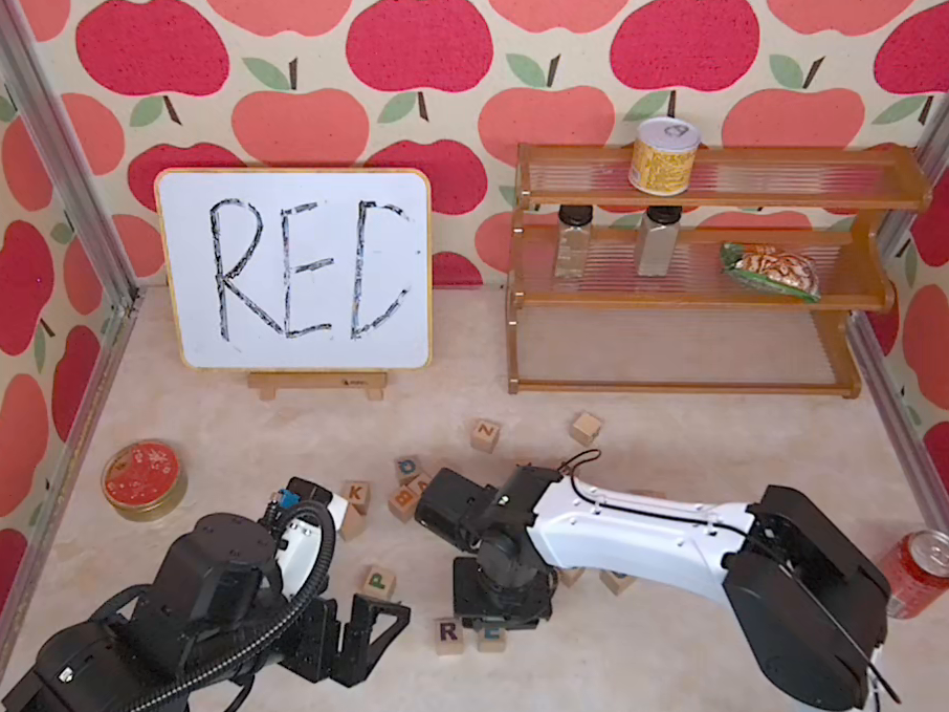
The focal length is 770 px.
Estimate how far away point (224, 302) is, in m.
1.023
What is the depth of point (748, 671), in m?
0.858
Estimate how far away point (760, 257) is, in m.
0.974
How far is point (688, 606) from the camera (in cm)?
90.8
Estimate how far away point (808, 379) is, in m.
1.122
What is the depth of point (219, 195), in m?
0.961
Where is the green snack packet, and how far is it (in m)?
(781, 272), 0.964 m
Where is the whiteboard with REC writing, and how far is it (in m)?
(272, 270), 1.006 m
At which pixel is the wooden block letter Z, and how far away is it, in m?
(484, 433), 1.023 m
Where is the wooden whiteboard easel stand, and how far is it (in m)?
(268, 384), 1.063 m
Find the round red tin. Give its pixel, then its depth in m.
(146, 480), 0.964 m
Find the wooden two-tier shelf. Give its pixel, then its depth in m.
(690, 229), 1.186 m
